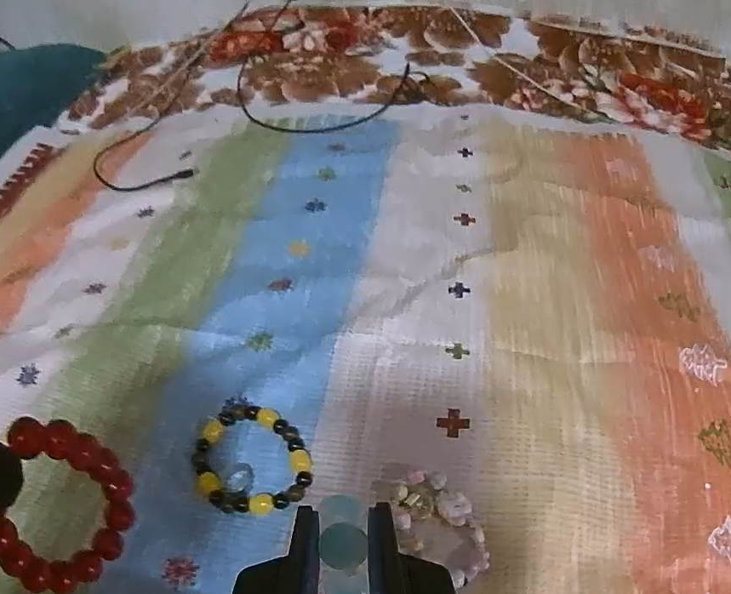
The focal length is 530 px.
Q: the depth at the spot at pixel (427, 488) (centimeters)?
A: 27.7 centimeters
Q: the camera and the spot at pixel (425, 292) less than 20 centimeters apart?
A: no
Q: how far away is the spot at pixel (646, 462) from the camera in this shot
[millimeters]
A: 278 millimeters
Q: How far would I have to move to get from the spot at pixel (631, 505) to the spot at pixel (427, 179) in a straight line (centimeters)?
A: 36.6 centimeters
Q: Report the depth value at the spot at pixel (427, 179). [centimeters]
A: 52.4 centimeters
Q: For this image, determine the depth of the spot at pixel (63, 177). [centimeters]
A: 63.0 centimeters
